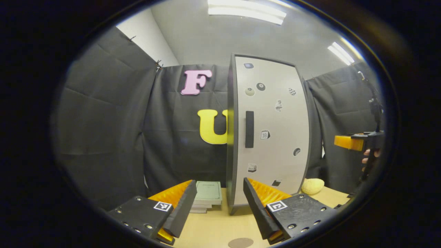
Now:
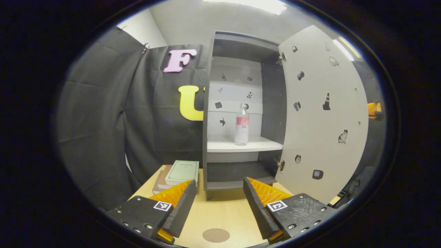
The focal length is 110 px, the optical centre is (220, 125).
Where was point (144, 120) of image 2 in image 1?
[166, 142]
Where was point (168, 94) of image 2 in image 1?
[187, 117]
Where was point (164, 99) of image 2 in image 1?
[184, 123]
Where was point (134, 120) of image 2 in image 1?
[156, 140]
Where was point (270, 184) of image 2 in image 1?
hidden
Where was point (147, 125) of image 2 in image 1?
[168, 146]
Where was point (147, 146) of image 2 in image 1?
[168, 165]
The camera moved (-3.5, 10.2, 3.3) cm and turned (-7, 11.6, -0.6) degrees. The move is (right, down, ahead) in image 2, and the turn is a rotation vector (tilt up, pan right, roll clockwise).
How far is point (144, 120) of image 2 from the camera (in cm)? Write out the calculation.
In image 1: (166, 142)
Lens distortion: too large to triangulate
Estimated depth ≈ 72.9 cm
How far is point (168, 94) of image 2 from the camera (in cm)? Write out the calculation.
In image 1: (187, 117)
Lens distortion: too large to triangulate
Estimated depth ≈ 76.0 cm
